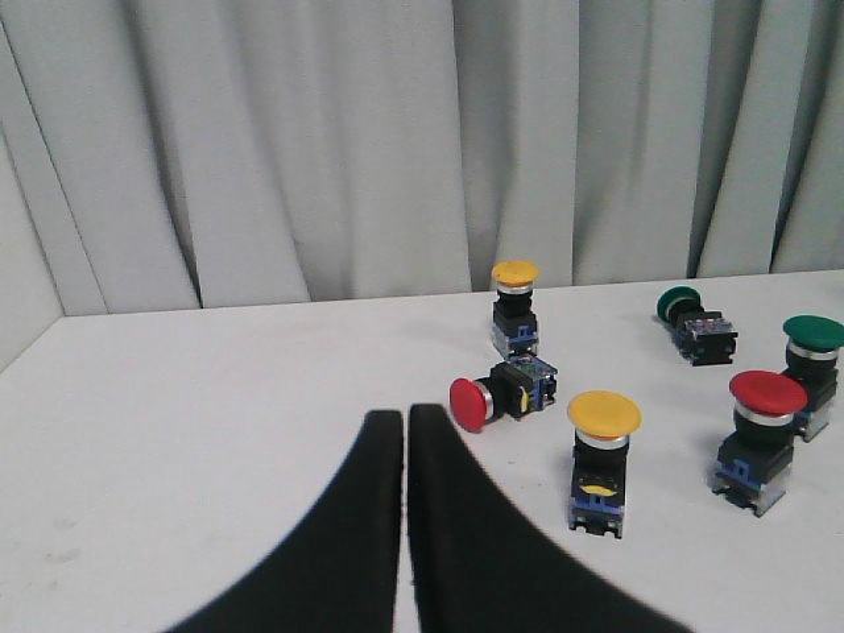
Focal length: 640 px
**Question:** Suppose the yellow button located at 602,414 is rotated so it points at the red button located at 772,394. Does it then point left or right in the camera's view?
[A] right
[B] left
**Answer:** A

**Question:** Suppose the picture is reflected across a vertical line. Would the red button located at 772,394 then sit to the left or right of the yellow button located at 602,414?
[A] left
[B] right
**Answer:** A

